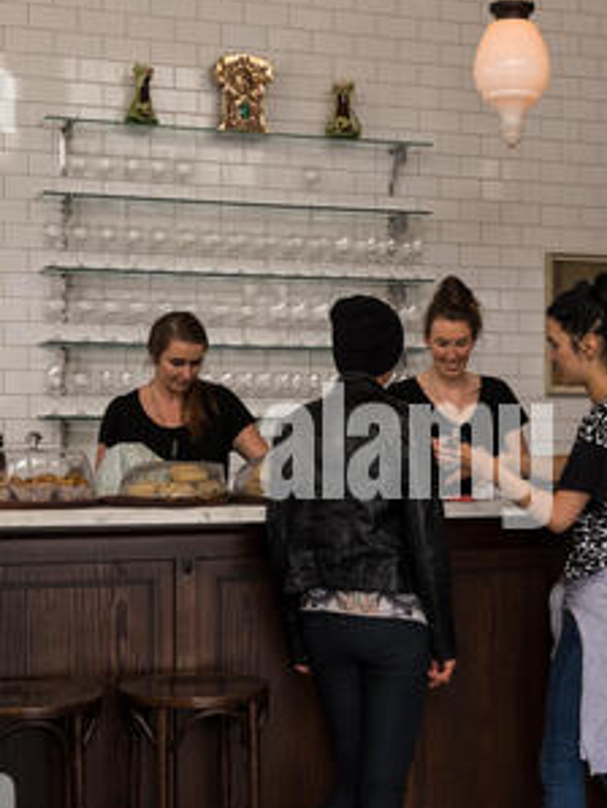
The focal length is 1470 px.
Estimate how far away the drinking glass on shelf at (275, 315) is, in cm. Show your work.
Edges: (265, 290), (275, 338)
Physical span ≈ 20.2 cm
Span in pixels = √((275 - 265)² + (338 - 290)²) = 49 px
Depth = focal length × physical span / span in pixels = 1470 × 20.2 / 49 = 606.0 cm
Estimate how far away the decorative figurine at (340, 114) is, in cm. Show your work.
Edges: (343, 81), (343, 140)
Physical span ≈ 25.5 cm
Span in pixels = 140 - 81 = 59 px
Depth = focal length × physical span / span in pixels = 1470 × 25.5 / 59 = 635.3 cm
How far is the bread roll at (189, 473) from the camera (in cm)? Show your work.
Edges: (169, 475), (210, 475)
Physical span ≈ 10.9 cm
Span in pixels = 210 - 169 = 41 px
Depth = focal length × physical span / span in pixels = 1470 × 10.9 / 41 = 390.8 cm
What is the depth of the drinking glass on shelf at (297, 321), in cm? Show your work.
Edges: (299, 300), (300, 344)
Physical span ≈ 18.4 cm
Span in pixels = √((300 - 299)² + (344 - 300)²) = 44 px
Depth = focal length × physical span / span in pixels = 1470 × 18.4 / 44 = 614.7 cm
